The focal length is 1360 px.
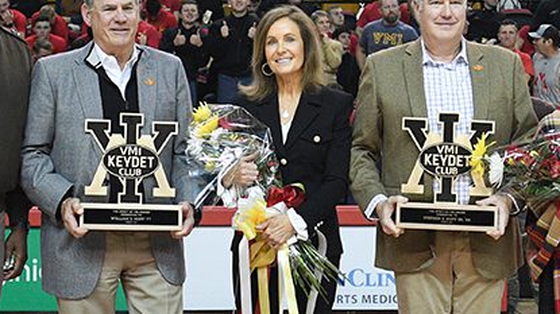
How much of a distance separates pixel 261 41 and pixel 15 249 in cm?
110

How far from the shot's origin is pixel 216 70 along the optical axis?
39.2ft

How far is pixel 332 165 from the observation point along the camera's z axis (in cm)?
468

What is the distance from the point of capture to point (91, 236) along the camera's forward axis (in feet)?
14.9

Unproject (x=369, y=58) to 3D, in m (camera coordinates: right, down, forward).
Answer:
(0.32, -0.35, 4.90)

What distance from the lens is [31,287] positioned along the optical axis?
9.80 m

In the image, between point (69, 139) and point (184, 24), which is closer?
point (69, 139)

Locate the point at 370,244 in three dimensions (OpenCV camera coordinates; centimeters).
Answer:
(64, 62, 955)

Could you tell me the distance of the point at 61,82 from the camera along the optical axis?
458cm

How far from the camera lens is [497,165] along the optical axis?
4459mm

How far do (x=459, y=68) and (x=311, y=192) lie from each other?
674mm

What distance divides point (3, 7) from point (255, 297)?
8.52 m

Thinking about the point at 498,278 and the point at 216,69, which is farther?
the point at 216,69

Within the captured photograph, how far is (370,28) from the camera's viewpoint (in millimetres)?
12113

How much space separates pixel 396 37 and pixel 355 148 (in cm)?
739

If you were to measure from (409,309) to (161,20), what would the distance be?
344 inches

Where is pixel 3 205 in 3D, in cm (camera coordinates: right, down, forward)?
(-93, 16, 461)

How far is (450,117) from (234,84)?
735cm

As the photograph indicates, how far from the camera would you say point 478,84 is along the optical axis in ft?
15.3

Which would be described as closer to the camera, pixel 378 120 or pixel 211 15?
pixel 378 120

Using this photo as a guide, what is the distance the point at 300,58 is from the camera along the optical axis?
467 cm
